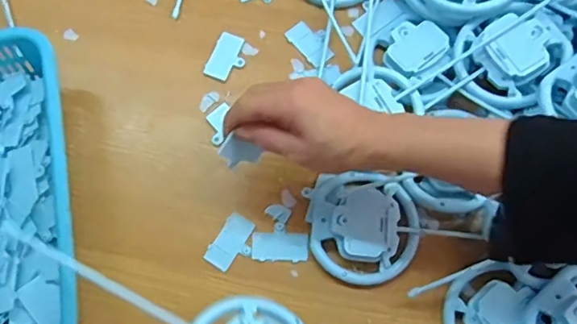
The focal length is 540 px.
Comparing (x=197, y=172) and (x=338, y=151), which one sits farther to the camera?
(x=197, y=172)

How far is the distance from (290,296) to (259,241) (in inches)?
2.30

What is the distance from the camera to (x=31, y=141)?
1.644 feet

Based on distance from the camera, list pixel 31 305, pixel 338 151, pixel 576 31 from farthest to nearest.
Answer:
pixel 576 31
pixel 31 305
pixel 338 151

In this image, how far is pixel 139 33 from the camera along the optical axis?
577mm

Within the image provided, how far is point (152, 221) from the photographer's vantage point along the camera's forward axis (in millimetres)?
521

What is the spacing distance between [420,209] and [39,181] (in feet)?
1.18

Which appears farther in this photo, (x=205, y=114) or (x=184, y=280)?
(x=205, y=114)

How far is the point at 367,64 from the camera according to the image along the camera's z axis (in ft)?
1.75

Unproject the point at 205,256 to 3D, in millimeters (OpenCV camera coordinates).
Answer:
(-77, 89, 504)

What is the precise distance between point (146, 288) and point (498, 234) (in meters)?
0.30

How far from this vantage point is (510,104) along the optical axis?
1.676 ft

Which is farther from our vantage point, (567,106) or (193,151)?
(193,151)

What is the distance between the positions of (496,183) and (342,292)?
0.19 meters

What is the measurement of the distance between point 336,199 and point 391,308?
0.364ft

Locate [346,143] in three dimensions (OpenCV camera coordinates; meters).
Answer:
(0.042, -0.014, 0.390)

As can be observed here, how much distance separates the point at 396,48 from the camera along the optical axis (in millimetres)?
541

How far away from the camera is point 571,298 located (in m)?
0.45

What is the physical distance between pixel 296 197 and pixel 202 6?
23.4cm

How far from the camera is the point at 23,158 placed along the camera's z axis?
19.55 inches

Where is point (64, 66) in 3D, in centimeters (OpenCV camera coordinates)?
(-23.8, -10.1, 57.1)

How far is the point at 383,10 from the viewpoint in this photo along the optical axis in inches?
22.73

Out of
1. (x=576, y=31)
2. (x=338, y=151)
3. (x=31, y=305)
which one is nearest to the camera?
(x=338, y=151)
